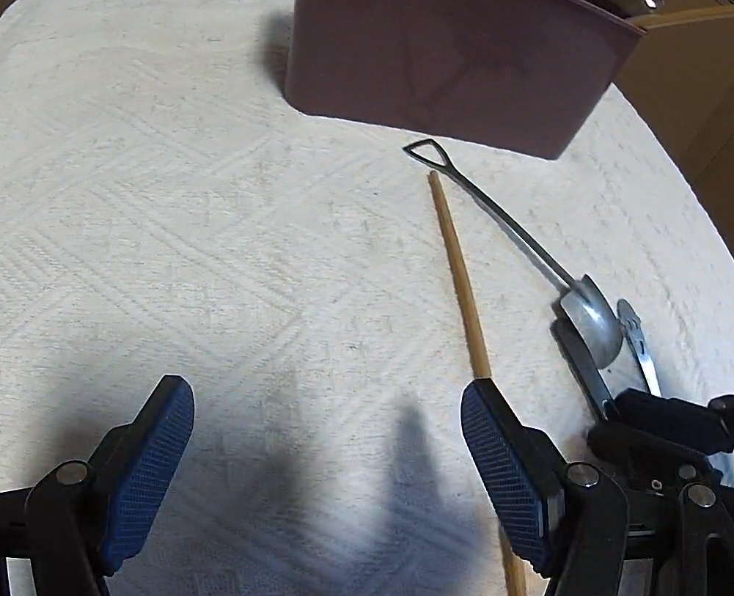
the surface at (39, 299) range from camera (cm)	14
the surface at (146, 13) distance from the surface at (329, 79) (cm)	17
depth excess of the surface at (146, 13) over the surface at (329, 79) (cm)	4
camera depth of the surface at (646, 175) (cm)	31
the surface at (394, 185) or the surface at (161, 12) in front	surface at (394, 185)
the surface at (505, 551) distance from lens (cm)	14
